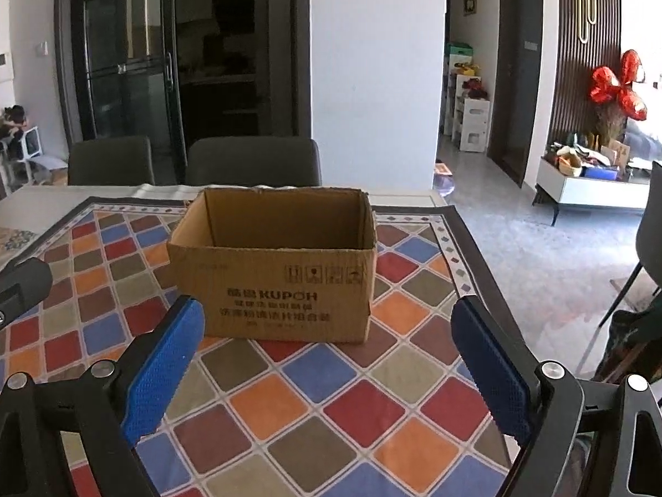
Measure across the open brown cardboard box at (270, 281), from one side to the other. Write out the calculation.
Physical size ≈ 20.4 cm
Edges: (267, 340), (275, 188)
Size in pixels = √((275 - 267)² + (340 - 188)²) = 152 px
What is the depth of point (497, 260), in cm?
178.0
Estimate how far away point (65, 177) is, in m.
1.623
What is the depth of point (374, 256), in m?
0.346
